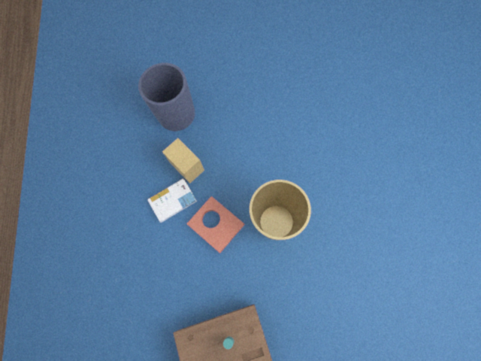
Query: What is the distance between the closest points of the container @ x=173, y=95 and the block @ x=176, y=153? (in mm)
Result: 34
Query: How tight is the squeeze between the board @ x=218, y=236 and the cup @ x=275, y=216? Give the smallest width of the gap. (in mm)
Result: 21
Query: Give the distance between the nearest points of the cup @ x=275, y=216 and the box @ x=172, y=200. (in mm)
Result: 100
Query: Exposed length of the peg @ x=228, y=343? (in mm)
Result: 21
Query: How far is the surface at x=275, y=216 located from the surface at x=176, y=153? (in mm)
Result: 178
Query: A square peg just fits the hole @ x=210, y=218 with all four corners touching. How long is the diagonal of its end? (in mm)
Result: 28
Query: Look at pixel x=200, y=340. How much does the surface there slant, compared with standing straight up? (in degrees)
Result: 90
